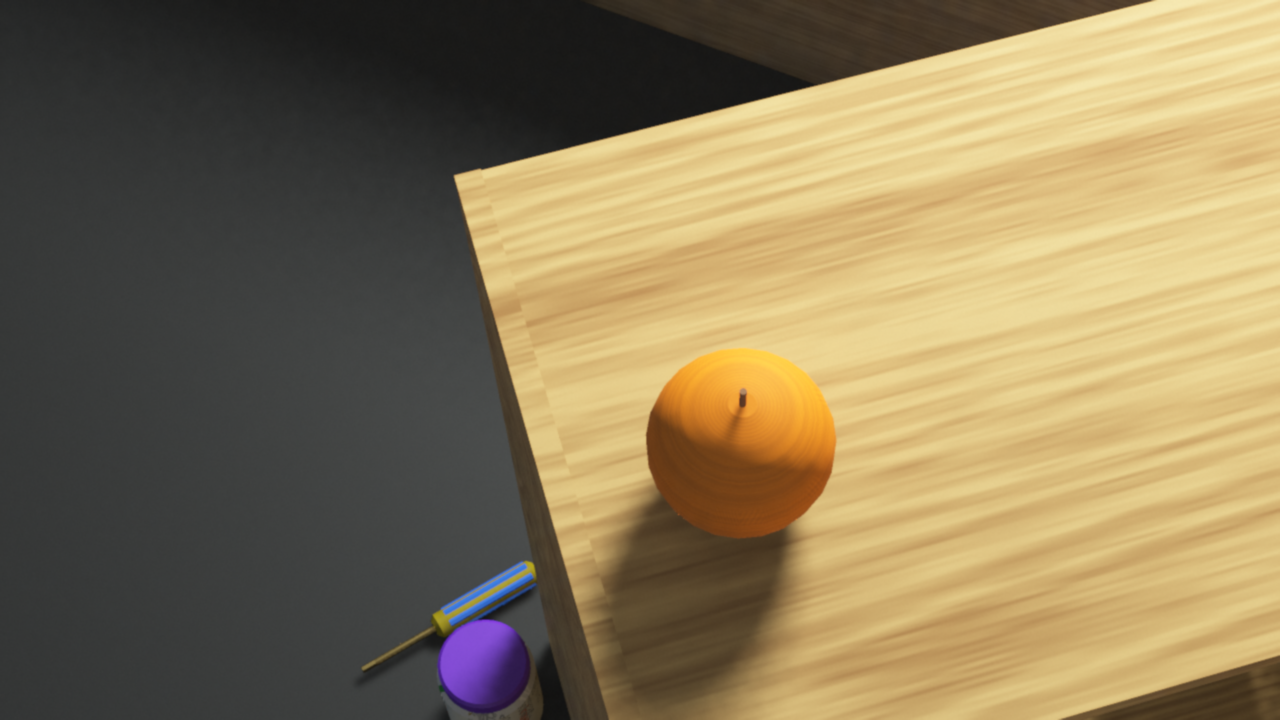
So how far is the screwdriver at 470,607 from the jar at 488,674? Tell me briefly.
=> Roughly 0.11 m in a straight line.
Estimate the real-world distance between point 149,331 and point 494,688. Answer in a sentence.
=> I'd say 0.42 m.
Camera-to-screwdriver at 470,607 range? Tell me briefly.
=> 1.29 m or so.
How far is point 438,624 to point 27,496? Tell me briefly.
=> roughly 0.31 m
